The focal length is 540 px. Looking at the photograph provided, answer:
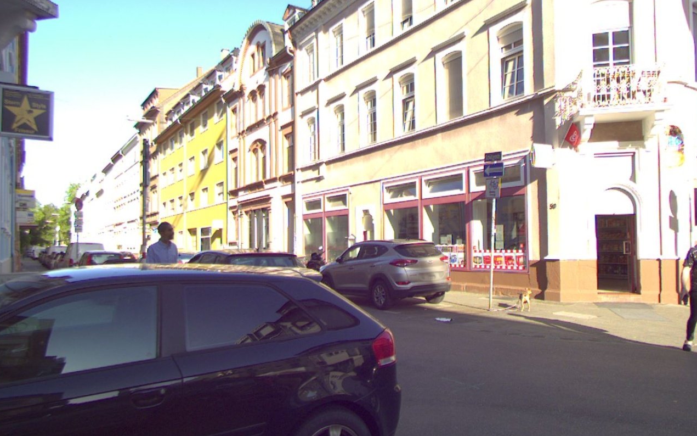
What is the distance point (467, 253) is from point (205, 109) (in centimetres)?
2897

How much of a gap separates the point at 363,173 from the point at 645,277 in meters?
11.0

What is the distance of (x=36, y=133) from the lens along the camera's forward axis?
309 inches

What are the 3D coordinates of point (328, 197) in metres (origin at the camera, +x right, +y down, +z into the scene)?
(-0.89, -0.84, 23.85)

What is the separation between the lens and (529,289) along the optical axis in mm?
12296

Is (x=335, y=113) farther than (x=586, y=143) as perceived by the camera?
Yes

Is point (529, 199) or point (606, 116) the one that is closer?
point (606, 116)

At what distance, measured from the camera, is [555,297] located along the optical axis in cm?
1344

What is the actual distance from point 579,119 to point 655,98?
169 cm

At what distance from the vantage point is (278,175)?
91.5ft

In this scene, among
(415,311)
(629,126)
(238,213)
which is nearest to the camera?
(415,311)

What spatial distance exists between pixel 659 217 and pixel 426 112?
25.4 ft

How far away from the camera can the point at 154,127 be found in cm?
5471

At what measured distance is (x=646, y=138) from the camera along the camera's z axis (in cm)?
1311

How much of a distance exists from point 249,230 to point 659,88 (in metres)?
23.3

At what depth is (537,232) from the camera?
1419 cm

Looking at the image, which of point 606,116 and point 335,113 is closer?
point 606,116

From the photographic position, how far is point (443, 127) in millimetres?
17385

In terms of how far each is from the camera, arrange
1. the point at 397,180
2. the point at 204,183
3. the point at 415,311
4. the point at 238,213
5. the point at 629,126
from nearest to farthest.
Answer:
the point at 415,311 < the point at 629,126 < the point at 397,180 < the point at 238,213 < the point at 204,183

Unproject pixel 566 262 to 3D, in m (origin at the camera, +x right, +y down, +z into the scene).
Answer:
(5.34, 1.05, 13.42)

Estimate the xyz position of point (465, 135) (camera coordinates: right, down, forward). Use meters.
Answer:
(3.52, -2.40, 16.51)

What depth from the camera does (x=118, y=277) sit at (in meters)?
2.75

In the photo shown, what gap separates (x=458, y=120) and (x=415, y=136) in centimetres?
208
